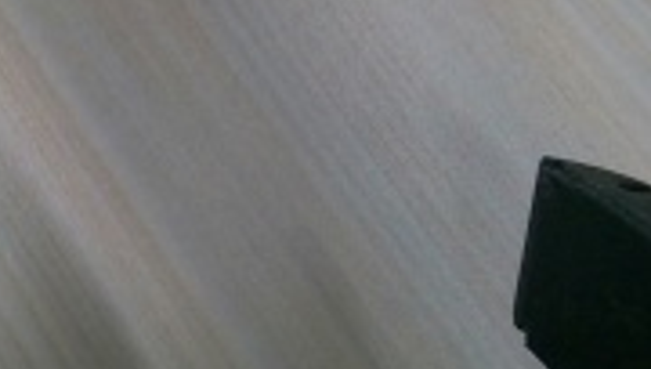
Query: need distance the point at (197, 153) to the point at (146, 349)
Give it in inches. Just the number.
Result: 1.3
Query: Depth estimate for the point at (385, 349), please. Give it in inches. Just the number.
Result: 5.3
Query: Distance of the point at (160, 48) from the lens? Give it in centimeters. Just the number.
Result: 13.4
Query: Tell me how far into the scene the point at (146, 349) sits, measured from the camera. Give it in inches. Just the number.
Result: 4.9
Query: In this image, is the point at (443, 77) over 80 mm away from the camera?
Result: yes
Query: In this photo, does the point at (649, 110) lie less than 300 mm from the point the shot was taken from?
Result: yes
